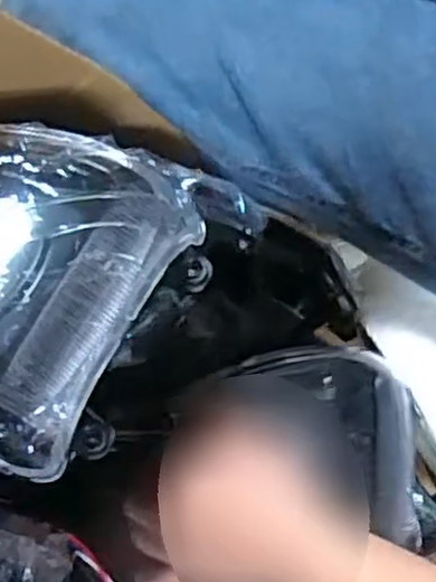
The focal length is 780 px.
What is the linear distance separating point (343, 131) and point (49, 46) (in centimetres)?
15.0

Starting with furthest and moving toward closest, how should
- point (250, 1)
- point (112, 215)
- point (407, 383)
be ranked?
point (407, 383) > point (250, 1) > point (112, 215)

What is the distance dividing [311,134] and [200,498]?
0.189 meters

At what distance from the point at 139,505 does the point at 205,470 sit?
0.038 m

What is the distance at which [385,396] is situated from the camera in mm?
437

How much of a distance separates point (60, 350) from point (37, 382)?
0.56 inches

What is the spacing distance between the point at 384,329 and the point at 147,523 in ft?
0.646

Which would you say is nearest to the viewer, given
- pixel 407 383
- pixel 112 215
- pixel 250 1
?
pixel 112 215

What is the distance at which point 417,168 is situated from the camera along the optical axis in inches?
15.87

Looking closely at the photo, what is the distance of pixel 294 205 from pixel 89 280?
17.4 centimetres

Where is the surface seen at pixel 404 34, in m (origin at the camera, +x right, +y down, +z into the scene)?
(0.088, -0.121, 0.387)

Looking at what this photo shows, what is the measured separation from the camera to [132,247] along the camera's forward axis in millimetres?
293

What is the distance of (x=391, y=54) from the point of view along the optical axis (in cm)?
38.7

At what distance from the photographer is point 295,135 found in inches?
15.73

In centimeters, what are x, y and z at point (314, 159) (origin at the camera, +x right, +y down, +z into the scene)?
(4.9, -6.6, 40.7)

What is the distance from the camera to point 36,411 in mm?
276

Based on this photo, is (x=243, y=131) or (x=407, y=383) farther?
(x=407, y=383)

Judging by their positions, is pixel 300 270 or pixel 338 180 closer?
pixel 338 180

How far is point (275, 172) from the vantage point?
0.415 meters

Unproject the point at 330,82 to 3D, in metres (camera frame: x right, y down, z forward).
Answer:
(0.053, -0.100, 0.388)

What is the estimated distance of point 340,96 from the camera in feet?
1.279

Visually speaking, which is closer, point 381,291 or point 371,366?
point 371,366

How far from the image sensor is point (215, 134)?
402 mm
